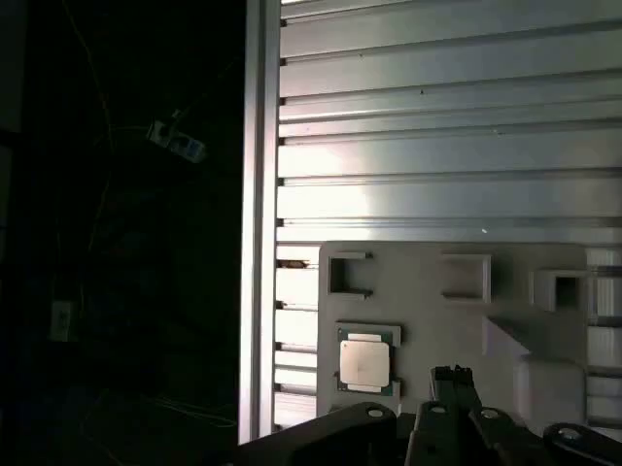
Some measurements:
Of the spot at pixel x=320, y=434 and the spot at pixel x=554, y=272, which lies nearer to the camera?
the spot at pixel x=320, y=434
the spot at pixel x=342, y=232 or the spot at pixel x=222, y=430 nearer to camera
the spot at pixel x=342, y=232
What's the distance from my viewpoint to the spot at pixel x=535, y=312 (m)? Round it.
0.31 m
